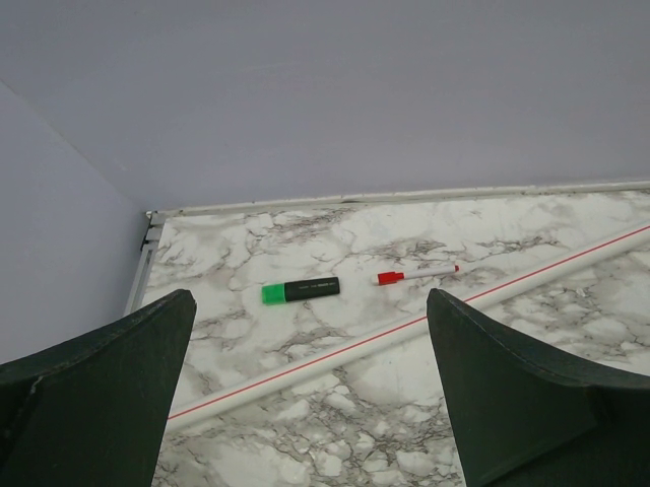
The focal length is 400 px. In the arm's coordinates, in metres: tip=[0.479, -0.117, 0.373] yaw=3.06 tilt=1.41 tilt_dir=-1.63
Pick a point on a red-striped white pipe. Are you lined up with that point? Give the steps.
Red-striped white pipe: pixel (317, 364)
Where the gripper would land, going straight down: (369, 423)
Gap right in the image ≈ -0.059 m
Gap up in the image ≈ 0.068 m
Image right, in the arm's axes = (cos(yaw), sin(yaw)) = (cos(3.06), sin(3.06)) = (-0.997, 0.082)
Image up, in the arm's axes = (-sin(yaw), cos(yaw)) = (-0.082, -0.997)
Move = gap right * image right + gap up * image up = -0.059 * (-0.997, 0.082) + 0.068 * (-0.082, -0.997) = (0.053, -0.073) m
New position = tip + move = (0.479, -0.117) + (0.053, -0.073) = (0.532, -0.190) m
Distance to move = sqrt(0.053^2 + (-0.073)^2) = 0.090 m
Lined up (within 0.02 m)? 0.090 >= 0.02, so no
